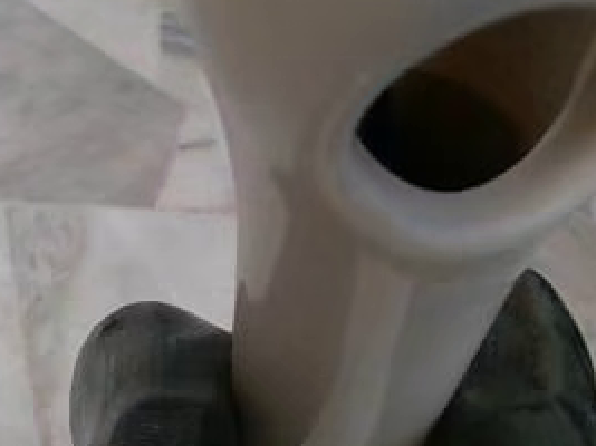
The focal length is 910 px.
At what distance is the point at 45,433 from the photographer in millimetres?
840

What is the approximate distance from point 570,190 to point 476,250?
1.0cm

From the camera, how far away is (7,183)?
0.969 m

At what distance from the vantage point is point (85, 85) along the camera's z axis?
111.2 centimetres

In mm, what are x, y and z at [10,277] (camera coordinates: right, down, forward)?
(-294, 56, 910)

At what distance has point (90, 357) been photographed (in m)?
0.093

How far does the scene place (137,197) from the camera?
1057 mm

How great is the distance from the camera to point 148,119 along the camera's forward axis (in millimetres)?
1138

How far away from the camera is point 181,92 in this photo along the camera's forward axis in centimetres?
120.0

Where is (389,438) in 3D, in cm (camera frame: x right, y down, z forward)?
(0.8, 1.9, 7.8)

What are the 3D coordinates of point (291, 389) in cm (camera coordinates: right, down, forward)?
(-0.1, 1.4, 7.5)

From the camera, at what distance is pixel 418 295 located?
6.5 cm

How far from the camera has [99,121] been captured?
3.585 feet
